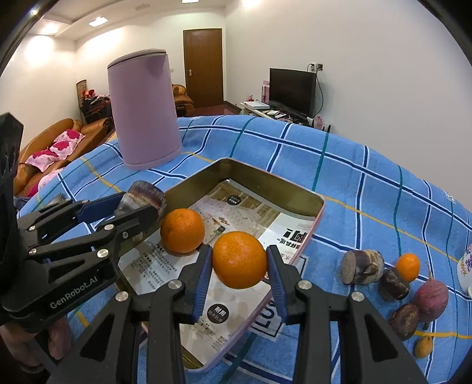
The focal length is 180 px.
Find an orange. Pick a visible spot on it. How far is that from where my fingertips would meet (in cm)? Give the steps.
Where the fingertips would meet: pixel (239, 253), depth ≈ 12.9 cm
Orange: pixel (239, 259), depth ≈ 10.4 cm
Forward = object depth - fingertip depth = 10.4 - 12.9 = -2.5 cm
Right of the fingertips ≈ 0.0 cm
Down from the fingertips ≈ -0.4 cm
Straight-line distance = √(forward² + right² + down²) = √((-2.5)² + 0.0² + (-0.4)²) = 2.5 cm
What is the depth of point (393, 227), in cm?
20.2
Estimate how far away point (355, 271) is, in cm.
13.4
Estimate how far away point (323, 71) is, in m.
1.190
